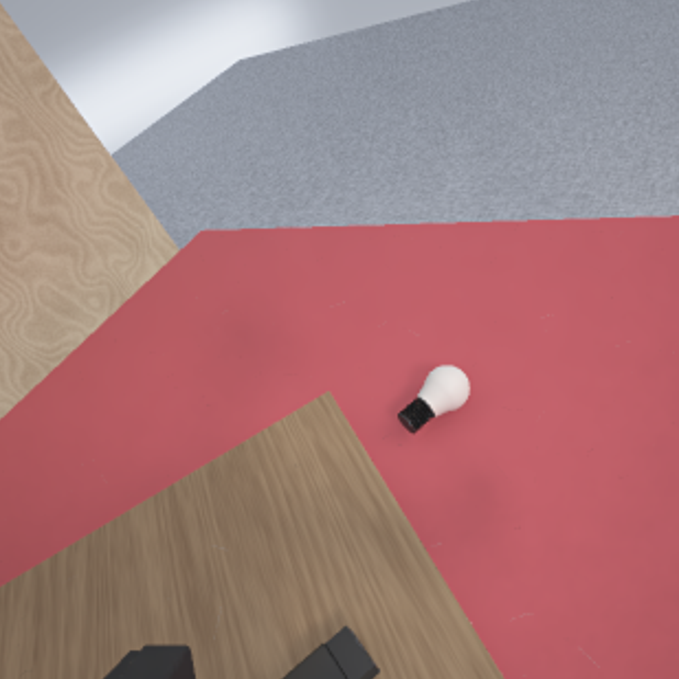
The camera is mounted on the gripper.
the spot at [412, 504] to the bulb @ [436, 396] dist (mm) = 55
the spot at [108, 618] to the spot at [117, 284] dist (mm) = 431
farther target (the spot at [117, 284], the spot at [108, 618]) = spot at [117, 284]
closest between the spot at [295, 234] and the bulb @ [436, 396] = bulb @ [436, 396]
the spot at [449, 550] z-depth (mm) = 214
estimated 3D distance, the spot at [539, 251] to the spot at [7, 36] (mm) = 492
